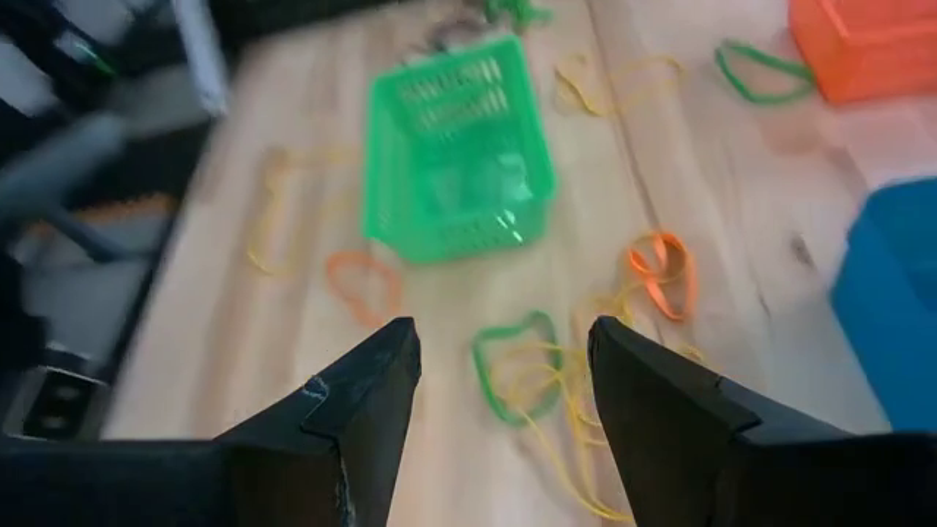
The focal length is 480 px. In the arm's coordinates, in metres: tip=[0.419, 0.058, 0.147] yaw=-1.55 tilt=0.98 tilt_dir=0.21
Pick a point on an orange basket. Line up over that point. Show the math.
Orange basket: pixel (867, 38)
Where the gripper would land: (575, 469)
Gap right in the image ≈ 0.184 m
Gap up in the image ≈ 0.193 m
Image right, in the arm's axes = (cos(yaw), sin(yaw)) = (cos(-1.55), sin(-1.55)) = (0.021, -1.000)
Image up, in the arm's axes = (-sin(yaw), cos(yaw)) = (1.000, 0.021)
Move = gap right × image right + gap up × image up = 0.184 × (0.021, -1.000) + 0.193 × (1.000, 0.021) = (0.197, -0.180) m
New position = tip + move = (0.419, 0.058) + (0.197, -0.180) = (0.616, -0.122) m
Length of the move = √(0.197² + (-0.180)²) = 0.267 m
Lined up already (within 0.02 m)? 0.267 ≥ 0.02, so no
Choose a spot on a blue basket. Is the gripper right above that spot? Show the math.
Blue basket: pixel (883, 294)
Where the gripper would land: (575, 469)
Gap right in the image ≈ 0.134 m
Gap up in the image ≈ 0.049 m
Image right, in the arm's axes = (cos(yaw), sin(yaw)) = (cos(-1.55), sin(-1.55)) = (0.021, -1.000)
Image up, in the arm's axes = (-sin(yaw), cos(yaw)) = (1.000, 0.021)
Move = gap right × image right + gap up × image up = 0.134 × (0.021, -1.000) + 0.049 × (1.000, 0.021) = (0.052, -0.133) m
New position = tip + move = (0.419, 0.058) + (0.052, -0.133) = (0.471, -0.075) m
Length of the move = √(0.052² + (-0.133)²) = 0.143 m
Lined up (within 0.02 m)? 0.143 ≥ 0.02, so no
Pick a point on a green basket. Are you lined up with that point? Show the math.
Green basket: pixel (460, 180)
Where the gripper would land: (575, 469)
Gap right in the image ≈ -0.058 m
Gap up in the image ≈ 0.199 m
Image right, in the arm's axes = (cos(yaw), sin(yaw)) = (cos(-1.55), sin(-1.55)) = (0.021, -1.000)
Image up, in the arm's axes = (-sin(yaw), cos(yaw)) = (1.000, 0.021)
Move = gap right × image right + gap up × image up = -0.058 × (0.021, -1.000) + 0.199 × (1.000, 0.021) = (0.198, 0.062) m
New position = tip + move = (0.419, 0.058) + (0.198, 0.062) = (0.617, 0.120) m
Length of the move = √(0.198² + 0.062²) = 0.207 m
Lined up (within 0.02 m)? 0.207 ≥ 0.02, so no
